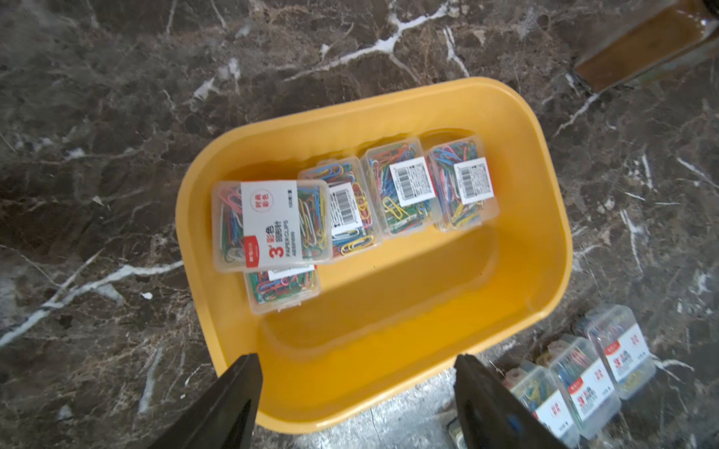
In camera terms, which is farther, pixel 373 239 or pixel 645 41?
pixel 645 41

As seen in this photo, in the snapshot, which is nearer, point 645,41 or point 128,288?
point 128,288

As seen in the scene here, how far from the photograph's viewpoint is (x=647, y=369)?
24.9cm

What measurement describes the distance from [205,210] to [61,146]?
0.428ft

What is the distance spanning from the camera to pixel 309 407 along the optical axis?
0.145m

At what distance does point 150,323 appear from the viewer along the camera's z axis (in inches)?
7.09

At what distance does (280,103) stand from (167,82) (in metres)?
0.083

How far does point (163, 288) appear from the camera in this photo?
18.3 cm

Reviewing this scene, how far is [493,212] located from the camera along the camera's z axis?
21.5 centimetres

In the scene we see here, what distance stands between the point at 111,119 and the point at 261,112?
104mm

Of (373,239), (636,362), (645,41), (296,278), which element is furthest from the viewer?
(636,362)

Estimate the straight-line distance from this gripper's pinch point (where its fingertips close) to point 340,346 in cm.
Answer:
11.3

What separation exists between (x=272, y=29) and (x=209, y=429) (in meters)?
0.252

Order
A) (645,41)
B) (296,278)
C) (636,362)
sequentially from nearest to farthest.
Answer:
(296,278) → (645,41) → (636,362)

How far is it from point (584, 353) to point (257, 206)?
1.029 feet

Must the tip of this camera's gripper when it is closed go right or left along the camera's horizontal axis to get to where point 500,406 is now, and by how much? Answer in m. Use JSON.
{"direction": "right", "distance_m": 0.039}

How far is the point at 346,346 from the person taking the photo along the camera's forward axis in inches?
7.84

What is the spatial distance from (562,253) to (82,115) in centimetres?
35.7

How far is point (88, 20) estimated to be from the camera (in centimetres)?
18.3

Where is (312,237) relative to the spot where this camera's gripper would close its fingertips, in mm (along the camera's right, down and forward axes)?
(-28, -43, 64)

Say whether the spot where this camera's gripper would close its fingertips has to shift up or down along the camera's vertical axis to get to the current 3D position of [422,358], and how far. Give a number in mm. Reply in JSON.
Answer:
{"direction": "down", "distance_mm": 30}

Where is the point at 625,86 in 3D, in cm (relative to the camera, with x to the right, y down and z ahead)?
(31.7, -15.2, 29.5)

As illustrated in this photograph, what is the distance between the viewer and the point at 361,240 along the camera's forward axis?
19.6 centimetres

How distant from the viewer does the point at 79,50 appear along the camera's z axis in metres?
0.181

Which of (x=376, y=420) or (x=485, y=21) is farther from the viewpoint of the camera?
(x=485, y=21)

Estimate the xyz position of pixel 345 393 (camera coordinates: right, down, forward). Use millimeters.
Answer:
(-6, 96, 152)

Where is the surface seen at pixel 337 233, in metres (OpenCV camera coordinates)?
(-0.014, 0.006, 0.185)
